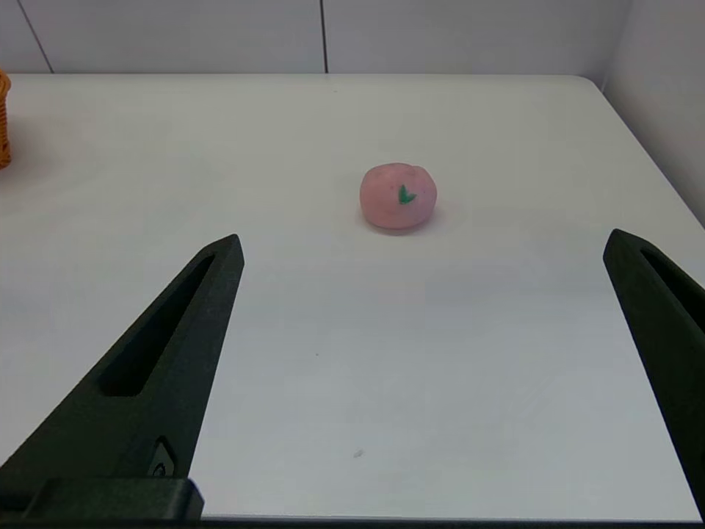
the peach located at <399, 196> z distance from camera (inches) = 15
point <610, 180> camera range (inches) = 17
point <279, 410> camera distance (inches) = 11
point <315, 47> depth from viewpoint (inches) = 25
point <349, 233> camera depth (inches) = 16
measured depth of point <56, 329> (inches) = 13
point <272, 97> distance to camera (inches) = 24
